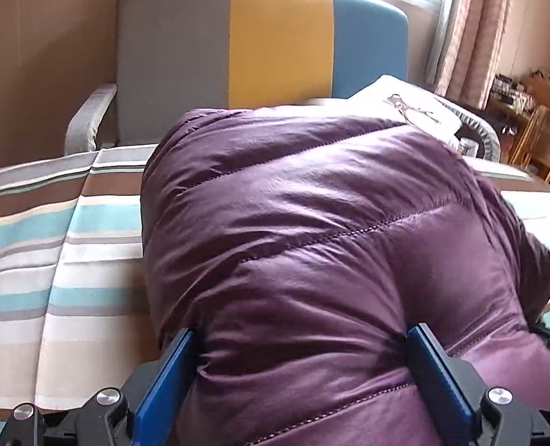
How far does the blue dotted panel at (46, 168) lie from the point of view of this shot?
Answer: no blue dotted panel in view
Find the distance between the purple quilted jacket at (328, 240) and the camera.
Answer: 12.0 cm
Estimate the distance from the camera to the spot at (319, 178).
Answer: 13.8 cm
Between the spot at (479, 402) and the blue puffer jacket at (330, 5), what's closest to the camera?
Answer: not in view
